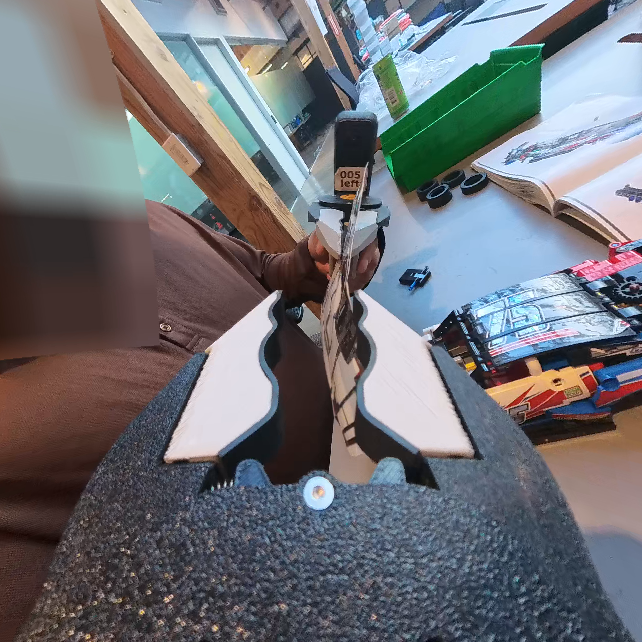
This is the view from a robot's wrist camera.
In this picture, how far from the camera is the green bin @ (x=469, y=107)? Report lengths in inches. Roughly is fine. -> 20
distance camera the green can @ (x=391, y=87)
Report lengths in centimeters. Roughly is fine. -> 77
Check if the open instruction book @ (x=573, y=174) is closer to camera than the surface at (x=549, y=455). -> no
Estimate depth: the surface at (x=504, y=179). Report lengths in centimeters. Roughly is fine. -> 42
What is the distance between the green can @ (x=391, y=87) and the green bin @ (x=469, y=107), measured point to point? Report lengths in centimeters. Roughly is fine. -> 38
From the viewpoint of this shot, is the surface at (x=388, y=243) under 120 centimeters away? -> yes
